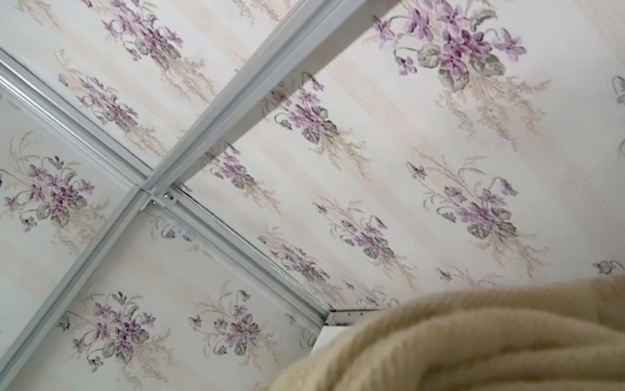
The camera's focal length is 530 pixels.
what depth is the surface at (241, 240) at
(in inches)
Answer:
It's 37.9 in away.
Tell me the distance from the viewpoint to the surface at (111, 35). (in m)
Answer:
It's 0.664 m away.
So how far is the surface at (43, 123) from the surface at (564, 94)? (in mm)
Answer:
It's about 802 mm.
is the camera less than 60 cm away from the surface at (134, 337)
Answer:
no
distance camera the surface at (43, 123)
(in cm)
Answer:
Estimated at 88.8 cm.
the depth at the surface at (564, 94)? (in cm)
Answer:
It's 38.5 cm away.
